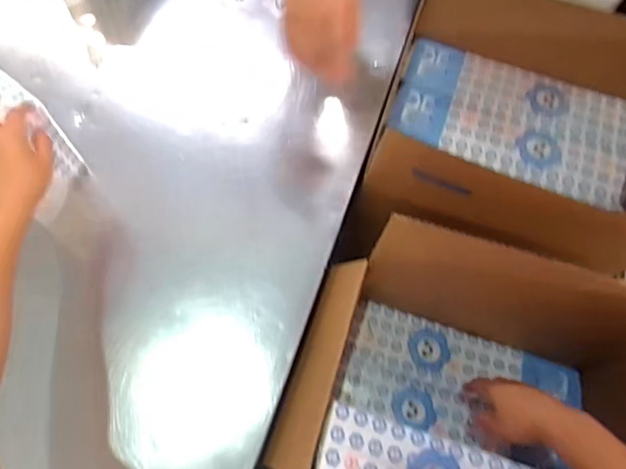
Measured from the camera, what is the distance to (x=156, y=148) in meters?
0.712

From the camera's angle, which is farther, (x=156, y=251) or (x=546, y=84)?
(x=546, y=84)

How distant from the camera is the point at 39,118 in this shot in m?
0.544

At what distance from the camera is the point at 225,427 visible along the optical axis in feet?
1.915

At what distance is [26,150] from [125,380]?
29.1cm

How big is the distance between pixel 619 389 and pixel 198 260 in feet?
1.826

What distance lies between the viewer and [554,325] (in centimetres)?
75.7

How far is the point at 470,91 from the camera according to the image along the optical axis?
0.753 metres

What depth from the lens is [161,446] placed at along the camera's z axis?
574mm

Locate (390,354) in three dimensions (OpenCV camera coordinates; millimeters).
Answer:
(106, 168, 776)

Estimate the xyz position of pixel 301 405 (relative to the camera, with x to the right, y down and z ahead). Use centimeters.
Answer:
(-1.8, 18.8, 60.0)

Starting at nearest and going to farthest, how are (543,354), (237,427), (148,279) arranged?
(237,427), (148,279), (543,354)

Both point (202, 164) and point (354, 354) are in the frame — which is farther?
point (354, 354)

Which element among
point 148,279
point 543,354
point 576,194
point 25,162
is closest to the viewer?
point 25,162

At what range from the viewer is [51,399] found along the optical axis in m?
0.580

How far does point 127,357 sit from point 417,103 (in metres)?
0.523

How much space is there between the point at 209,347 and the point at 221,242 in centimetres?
13.1

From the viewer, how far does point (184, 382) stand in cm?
60.1

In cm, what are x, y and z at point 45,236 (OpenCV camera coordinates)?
(-35.3, 0.3, 63.3)

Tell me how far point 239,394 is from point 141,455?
12.3 centimetres

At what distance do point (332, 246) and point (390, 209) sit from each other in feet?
0.309

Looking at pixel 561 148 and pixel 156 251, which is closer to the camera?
pixel 156 251

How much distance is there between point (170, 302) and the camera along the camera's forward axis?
2.088 feet
